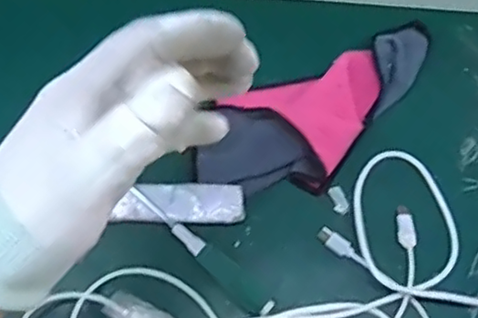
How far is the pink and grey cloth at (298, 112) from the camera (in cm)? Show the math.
Opposite edges: (193, 160), (424, 62)
Actual span: about 17.9 cm
Apparent span = sqrt((424 - 193)^2 + (160 - 62)^2) = 251 px
Focal length: about 630 px
Depth = focal length * actual span / apparent span = 630 * 17.9 / 251 = 44.9 cm
